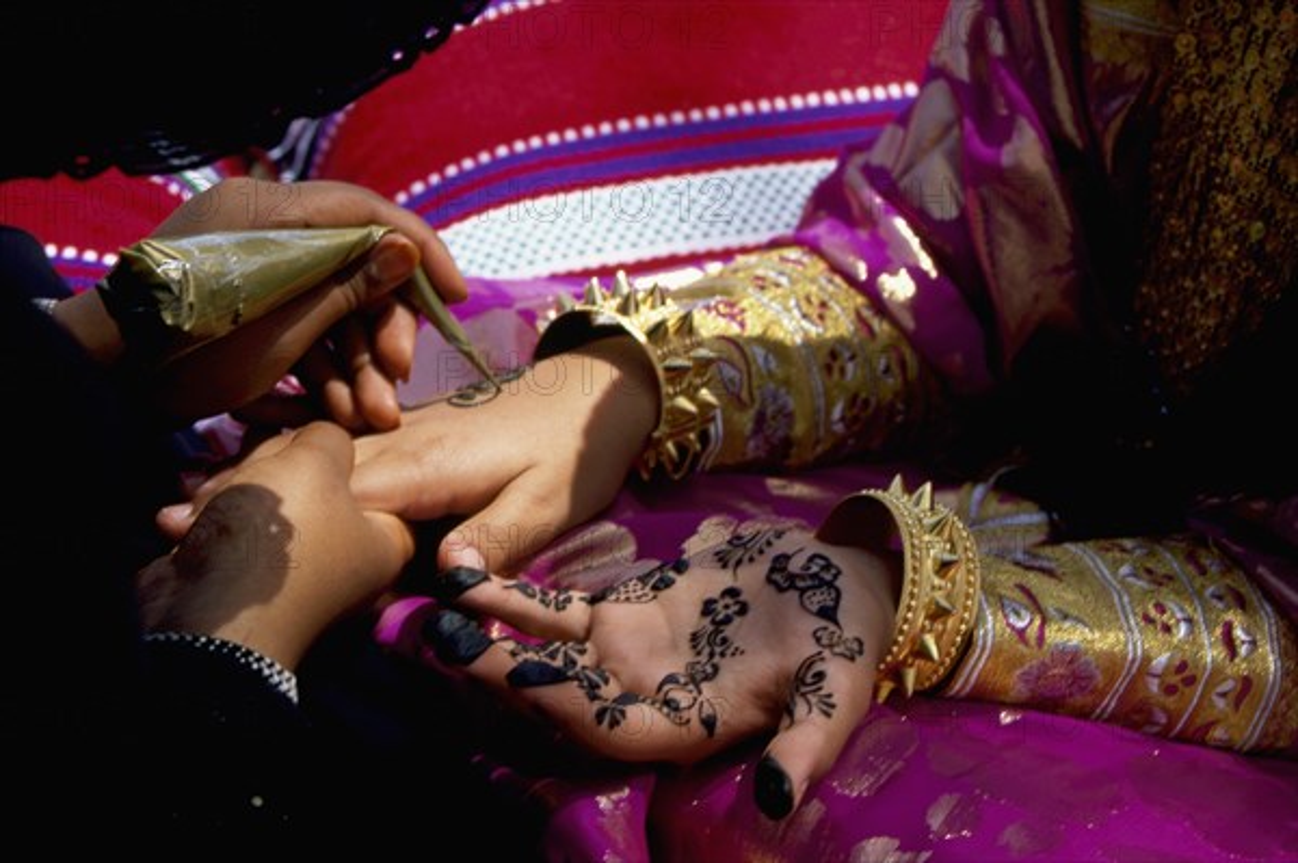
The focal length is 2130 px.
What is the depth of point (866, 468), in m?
1.05
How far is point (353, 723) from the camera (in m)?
0.88
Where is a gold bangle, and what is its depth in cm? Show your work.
Position in the image: (922, 580)
Endpoints: (894, 479), (939, 680)
Size in the image = sqrt((939 - 894)**2 + (680 - 479)**2) = 206 px
Physical size ~ 8.0 cm
Distance from the camera = focal length * physical size / size in the image = 2130 * 8.0 / 206 = 82.7 cm
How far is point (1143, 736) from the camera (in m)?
0.84
